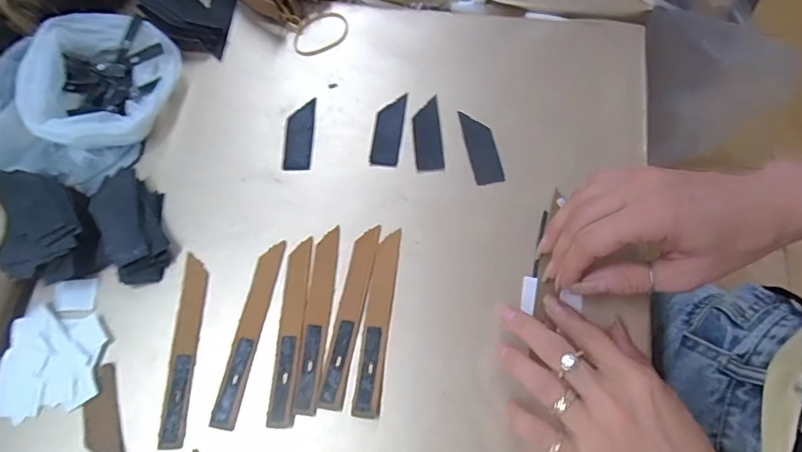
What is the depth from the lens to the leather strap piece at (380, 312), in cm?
34.8
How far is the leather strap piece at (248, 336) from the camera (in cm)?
35.0
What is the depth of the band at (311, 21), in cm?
45.2
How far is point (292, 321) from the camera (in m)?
0.346
